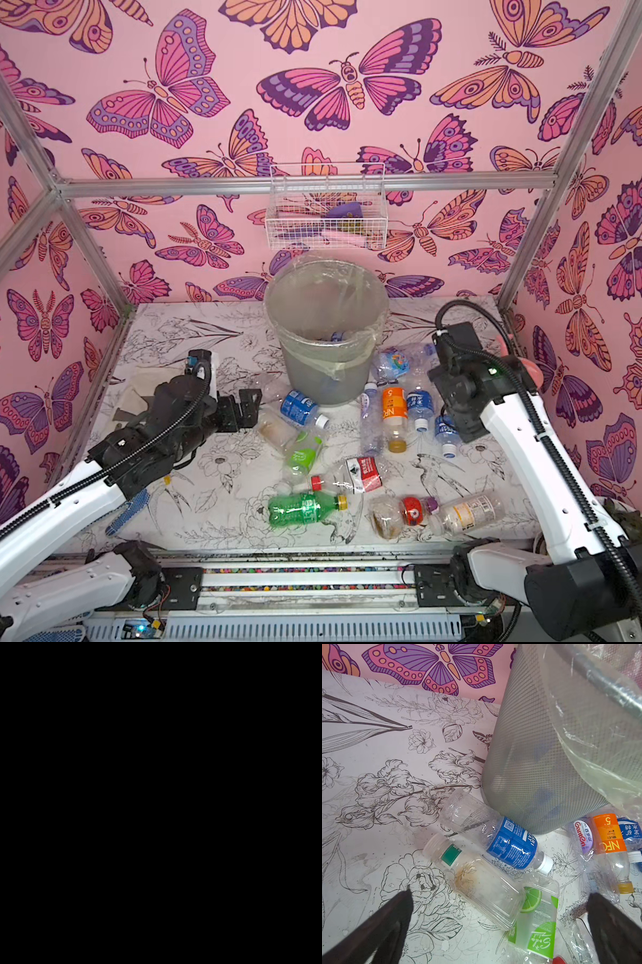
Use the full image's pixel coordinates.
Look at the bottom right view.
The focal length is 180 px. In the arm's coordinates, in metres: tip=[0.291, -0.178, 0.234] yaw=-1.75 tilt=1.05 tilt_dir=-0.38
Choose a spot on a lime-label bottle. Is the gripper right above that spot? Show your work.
Lime-label bottle: at (538, 920)
Spot straight below the gripper: (452, 913)
Offset right in the image ≈ 0.113 m
Offset up in the image ≈ -0.009 m
Image right, in the arm's axes = (cos(yaw), sin(yaw)) = (cos(-1.75), sin(-1.75)) = (-0.178, -0.984)
Image up, in the arm's axes = (-sin(yaw), cos(yaw)) = (0.984, -0.178)
Move = offset right · image right + offset up · image up = 0.113 · (-0.178, -0.984) + (-0.009) · (0.984, -0.178) = (-0.029, -0.110) m
Target = tip + move = (0.291, -0.178) + (-0.029, -0.110) = (0.262, -0.288) m
Length of the move = √((-0.029)² + (-0.110)²) = 0.114 m
Lined up (within 0.02 m)? 0.114 ≥ 0.02, so no
